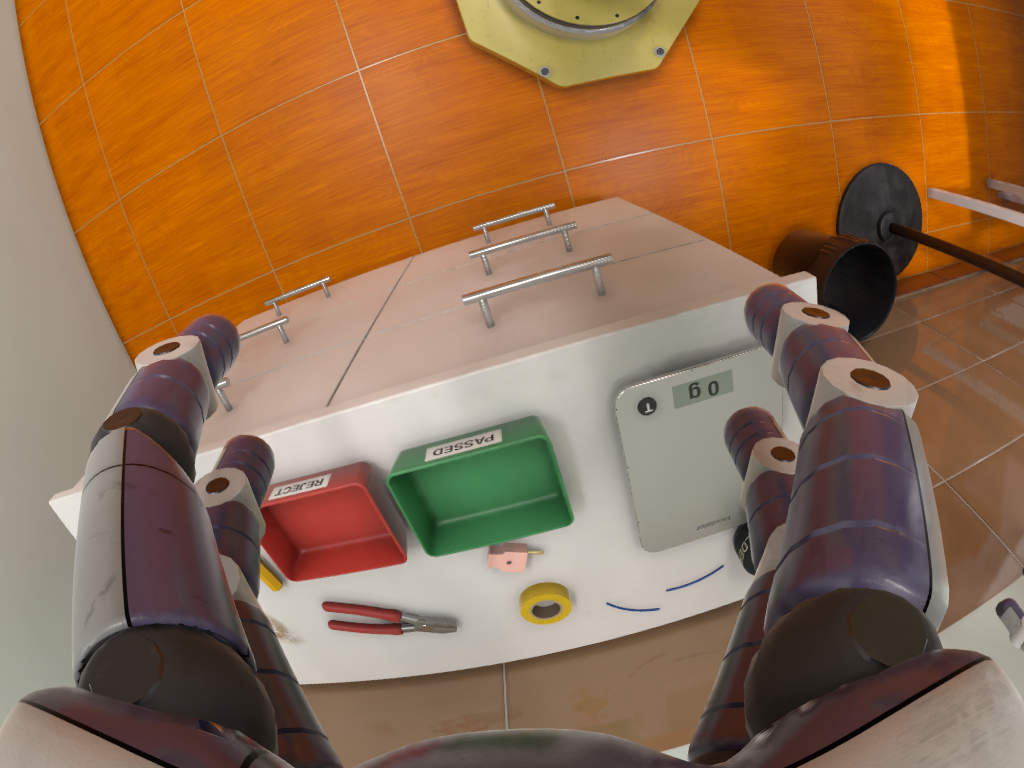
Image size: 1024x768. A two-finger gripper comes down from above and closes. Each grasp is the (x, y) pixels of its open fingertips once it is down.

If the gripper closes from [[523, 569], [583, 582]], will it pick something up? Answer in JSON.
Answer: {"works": false, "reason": "misses"}

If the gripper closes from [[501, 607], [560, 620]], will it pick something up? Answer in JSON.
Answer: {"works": false, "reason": "slips"}

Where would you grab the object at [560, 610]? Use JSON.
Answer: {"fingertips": [[510, 603], [578, 594]]}

